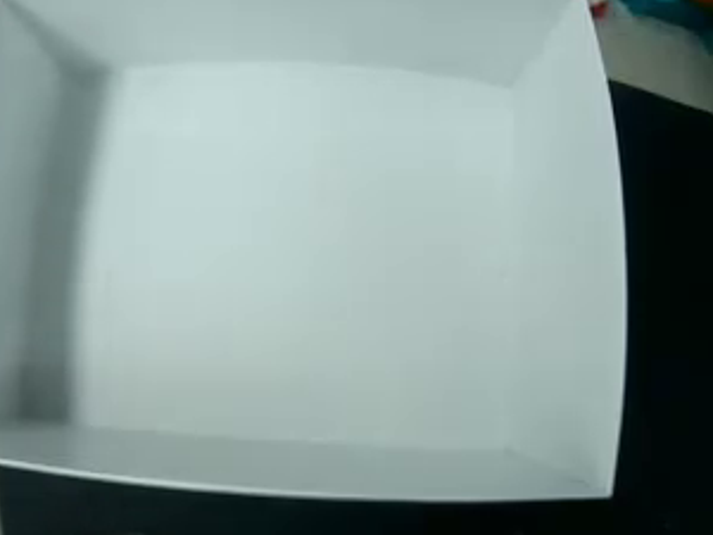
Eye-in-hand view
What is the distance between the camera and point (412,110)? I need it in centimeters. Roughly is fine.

Its depth is about 38 cm.

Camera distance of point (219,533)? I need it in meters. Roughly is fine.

Around 0.31 m.

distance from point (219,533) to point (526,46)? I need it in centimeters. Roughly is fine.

It comes to 41 cm.

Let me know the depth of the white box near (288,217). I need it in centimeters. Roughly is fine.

Depth: 35 cm.

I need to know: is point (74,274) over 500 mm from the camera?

no

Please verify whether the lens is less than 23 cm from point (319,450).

no

